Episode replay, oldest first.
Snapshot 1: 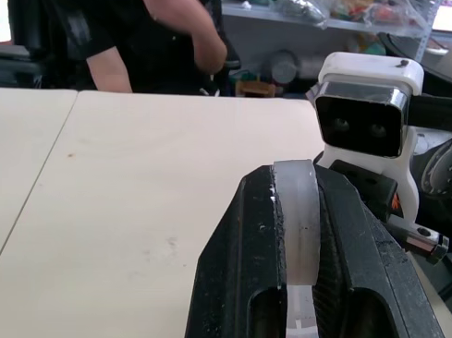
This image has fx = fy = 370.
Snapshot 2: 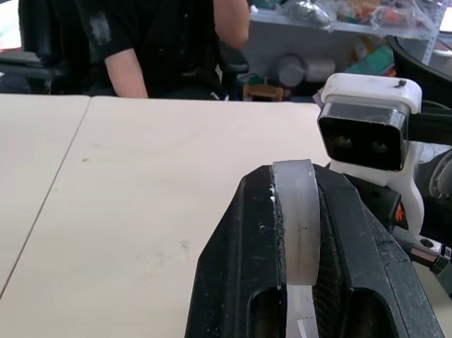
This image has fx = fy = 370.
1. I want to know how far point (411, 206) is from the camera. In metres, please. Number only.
0.20
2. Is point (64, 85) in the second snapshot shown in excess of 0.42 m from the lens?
yes
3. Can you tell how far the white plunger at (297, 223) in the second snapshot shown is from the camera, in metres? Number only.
0.08
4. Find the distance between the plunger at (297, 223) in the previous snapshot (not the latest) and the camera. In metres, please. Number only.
0.08
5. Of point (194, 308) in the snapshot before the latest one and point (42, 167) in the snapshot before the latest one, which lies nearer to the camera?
point (194, 308) in the snapshot before the latest one
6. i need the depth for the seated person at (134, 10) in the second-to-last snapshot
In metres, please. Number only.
0.84
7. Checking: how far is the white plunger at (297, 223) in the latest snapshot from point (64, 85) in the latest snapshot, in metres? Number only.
1.01
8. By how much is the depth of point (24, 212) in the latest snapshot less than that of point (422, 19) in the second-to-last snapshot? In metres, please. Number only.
1.00
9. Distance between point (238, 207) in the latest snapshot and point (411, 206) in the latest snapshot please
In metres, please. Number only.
0.16
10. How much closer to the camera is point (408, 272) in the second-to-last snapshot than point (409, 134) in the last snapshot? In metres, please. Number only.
0.10
